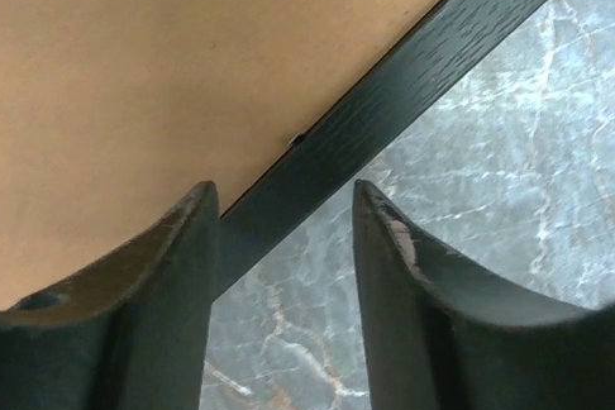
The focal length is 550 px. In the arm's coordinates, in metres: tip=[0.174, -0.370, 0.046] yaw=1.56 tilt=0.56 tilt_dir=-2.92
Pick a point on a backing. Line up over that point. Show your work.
Backing: at (62, 9)
Going straight down, the gripper lands at: (295, 158)
Offset right in the image ≈ -0.068 m
Offset up in the image ≈ 0.047 m
Image right, in the arm's axes = (cos(yaw), sin(yaw)) = (cos(1.56), sin(1.56)) = (0.011, 1.000)
Image up, in the arm's axes = (-sin(yaw), cos(yaw)) = (-1.000, 0.011)
Move = offset right * image right + offset up * image up = -0.068 * (0.011, 1.000) + 0.047 * (-1.000, 0.011) = (-0.048, -0.067) m
Goal = tip + move = (0.174, -0.370) + (-0.048, -0.067) = (0.126, -0.437) m
Length of the move = sqrt((-0.048)^2 + (-0.067)^2) = 0.082 m
Already lined up (within 0.02 m)? 0.082 >= 0.02, so no
